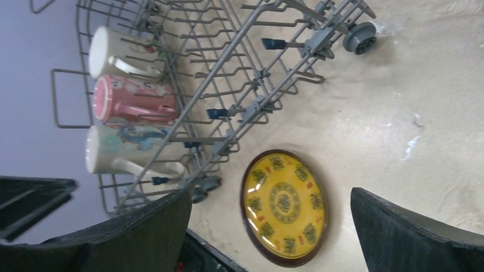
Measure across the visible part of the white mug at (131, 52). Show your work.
Actual size ≈ 12.8 cm
Endpoints: (89, 52), (157, 52)
Size in the image = 157 − 89 = 68 px
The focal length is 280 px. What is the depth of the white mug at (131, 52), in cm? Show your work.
Depth = focal length × actual size ÷ size in the image = 280 × 12.8 ÷ 68 = 52.7 cm
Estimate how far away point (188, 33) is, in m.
0.554
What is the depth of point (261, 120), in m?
0.413
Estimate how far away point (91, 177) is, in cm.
68.3
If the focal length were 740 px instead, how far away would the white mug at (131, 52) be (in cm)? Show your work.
Depth = focal length × actual size ÷ size in the image = 740 × 12.8 ÷ 68 = 139.3 cm
